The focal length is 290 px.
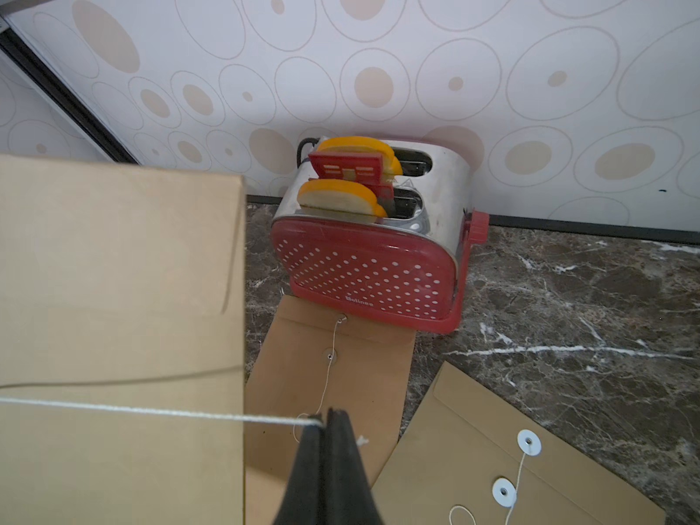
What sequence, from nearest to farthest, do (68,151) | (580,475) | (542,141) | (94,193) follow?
(94,193), (580,475), (542,141), (68,151)

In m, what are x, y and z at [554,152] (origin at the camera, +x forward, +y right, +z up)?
(0.443, 0.290, 0.146)

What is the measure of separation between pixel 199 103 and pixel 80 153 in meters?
0.36

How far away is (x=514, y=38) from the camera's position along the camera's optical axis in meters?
0.35

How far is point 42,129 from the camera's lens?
561mm

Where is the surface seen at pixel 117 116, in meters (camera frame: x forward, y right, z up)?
(0.611, -0.520, 0.303)

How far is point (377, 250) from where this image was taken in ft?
1.07

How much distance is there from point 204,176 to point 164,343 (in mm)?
61

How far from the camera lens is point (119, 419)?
11.5 centimetres

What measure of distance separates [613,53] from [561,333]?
1.020 ft

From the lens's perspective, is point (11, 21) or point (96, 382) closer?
point (96, 382)

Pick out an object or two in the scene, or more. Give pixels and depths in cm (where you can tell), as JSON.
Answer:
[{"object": "red toaster", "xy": [372, 254], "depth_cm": 33.1}, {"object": "white string", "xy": [137, 410]}]

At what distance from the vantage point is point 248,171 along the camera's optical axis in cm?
65.0

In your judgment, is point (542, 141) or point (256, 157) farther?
point (256, 157)

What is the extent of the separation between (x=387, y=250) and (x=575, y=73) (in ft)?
0.96

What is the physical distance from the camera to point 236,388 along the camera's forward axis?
0.366ft

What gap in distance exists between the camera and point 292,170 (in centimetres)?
61.6

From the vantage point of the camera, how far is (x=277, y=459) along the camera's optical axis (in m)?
0.40
